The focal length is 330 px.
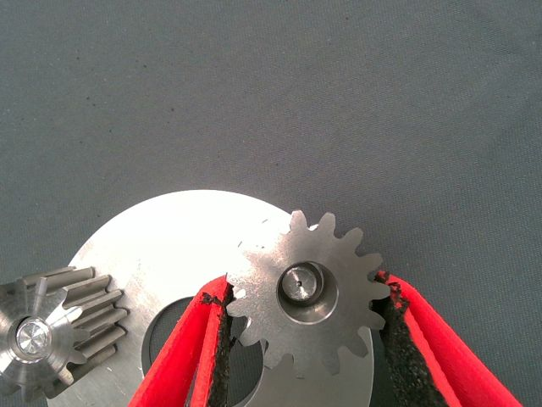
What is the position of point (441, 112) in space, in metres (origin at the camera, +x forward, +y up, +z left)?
(0.141, 0.038, -0.072)

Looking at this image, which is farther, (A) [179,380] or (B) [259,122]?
(B) [259,122]

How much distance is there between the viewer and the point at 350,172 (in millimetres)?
141

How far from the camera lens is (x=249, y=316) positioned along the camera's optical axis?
0.256 feet

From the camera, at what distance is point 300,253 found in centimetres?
7.9

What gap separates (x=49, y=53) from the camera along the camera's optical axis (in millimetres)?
150

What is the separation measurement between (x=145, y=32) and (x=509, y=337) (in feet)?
0.682

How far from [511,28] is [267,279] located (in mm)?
155

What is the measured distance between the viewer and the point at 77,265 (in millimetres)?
137

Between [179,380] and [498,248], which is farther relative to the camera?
[498,248]

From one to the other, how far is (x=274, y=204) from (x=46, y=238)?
10.4 cm

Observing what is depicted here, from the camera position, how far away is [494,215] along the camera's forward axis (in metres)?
0.138

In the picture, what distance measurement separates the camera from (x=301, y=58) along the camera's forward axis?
0.474 ft

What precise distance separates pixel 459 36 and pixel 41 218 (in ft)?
0.671

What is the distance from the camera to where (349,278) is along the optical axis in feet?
0.259

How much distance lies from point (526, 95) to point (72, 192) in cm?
20.6

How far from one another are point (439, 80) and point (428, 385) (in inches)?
4.96

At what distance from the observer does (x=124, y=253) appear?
136 millimetres

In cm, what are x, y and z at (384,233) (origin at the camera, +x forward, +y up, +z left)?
(14.0, -1.5, -4.6)

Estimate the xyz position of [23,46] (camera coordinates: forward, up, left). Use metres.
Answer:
(0.151, 0.071, 0.118)
